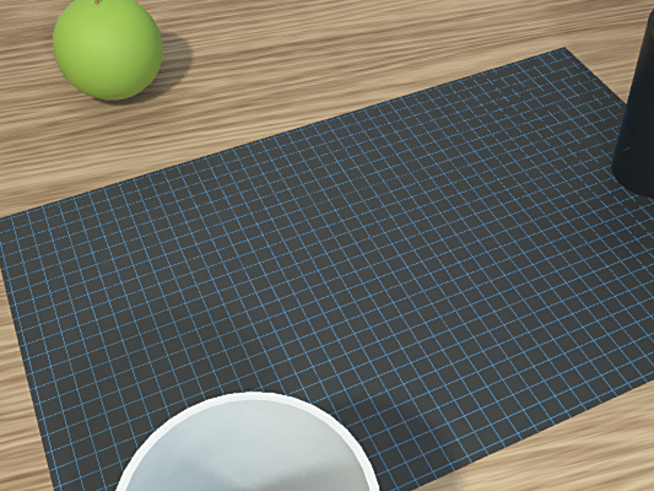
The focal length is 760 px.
Q1. How far off is pixel <206, 448> from whoever took this picture? Report lengths in centimetres.
A1. 28.2 cm

Q2. camera to pixel <126, 1> distance pls
Report lengths in centimetres.
A2. 50.6 cm

Q3. What is the distance between pixel <525, 103> and pixel <298, 403>, measured point to point? Report lengths in centimetres.
A3. 34.7 cm

Q4. What's the range from the camera to pixel <525, 103>? Report lengths in centimetres.
A4. 53.5 cm

